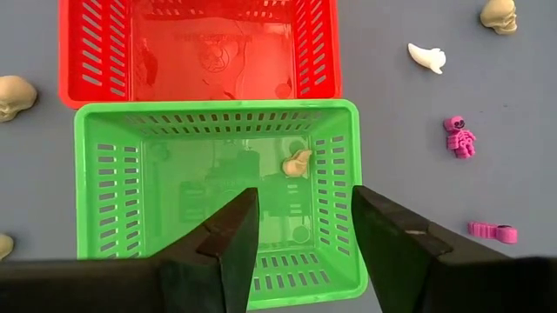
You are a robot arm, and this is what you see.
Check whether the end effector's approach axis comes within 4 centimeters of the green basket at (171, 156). no
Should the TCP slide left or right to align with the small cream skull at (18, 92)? left
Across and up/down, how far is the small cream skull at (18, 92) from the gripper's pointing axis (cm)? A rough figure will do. 18 centimeters to the left; 3 centimeters up
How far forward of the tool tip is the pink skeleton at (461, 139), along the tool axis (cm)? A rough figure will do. 12 centimeters
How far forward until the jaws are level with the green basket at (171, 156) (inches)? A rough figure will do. 4 inches
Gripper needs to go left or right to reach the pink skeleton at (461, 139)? right
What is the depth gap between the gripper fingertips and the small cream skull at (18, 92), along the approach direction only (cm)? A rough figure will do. 9 centimeters
